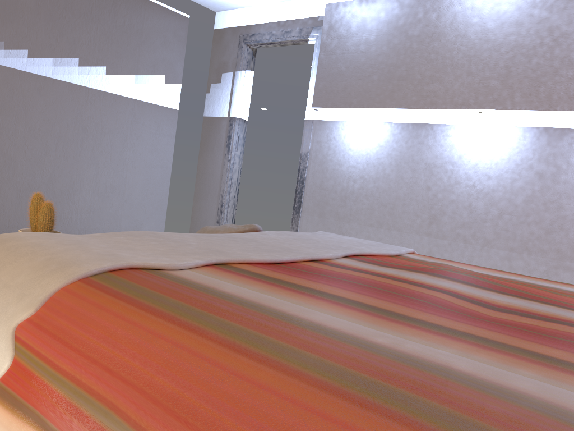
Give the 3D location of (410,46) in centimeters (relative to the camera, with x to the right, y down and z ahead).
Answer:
(88, -121, 355)

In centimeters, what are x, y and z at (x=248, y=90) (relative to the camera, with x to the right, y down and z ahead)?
(-39, -124, 494)

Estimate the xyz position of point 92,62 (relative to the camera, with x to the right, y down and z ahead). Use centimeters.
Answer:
(-163, -128, 416)

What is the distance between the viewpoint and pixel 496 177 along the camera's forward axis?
337 centimetres

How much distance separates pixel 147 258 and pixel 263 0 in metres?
4.00

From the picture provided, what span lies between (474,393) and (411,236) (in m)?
3.16

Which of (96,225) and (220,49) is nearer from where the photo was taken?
(96,225)

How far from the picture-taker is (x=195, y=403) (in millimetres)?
682

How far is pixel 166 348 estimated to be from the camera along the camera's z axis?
2.58 ft

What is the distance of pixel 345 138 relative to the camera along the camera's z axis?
13.5 ft

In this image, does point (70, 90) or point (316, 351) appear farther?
point (70, 90)

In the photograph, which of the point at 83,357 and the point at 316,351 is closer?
the point at 316,351

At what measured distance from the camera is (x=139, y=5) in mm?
4426

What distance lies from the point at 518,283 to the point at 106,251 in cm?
139

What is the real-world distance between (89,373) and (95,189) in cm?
383

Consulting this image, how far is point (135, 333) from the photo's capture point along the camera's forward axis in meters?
0.84

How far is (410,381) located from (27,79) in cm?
398

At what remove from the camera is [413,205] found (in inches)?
147

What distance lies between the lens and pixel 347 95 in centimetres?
386

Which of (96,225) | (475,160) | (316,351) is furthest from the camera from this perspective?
(96,225)

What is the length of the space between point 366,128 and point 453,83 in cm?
83

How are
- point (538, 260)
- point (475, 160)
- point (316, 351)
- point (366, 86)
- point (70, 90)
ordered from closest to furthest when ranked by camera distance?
1. point (316, 351)
2. point (538, 260)
3. point (475, 160)
4. point (366, 86)
5. point (70, 90)

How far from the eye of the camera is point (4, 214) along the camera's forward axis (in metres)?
3.79
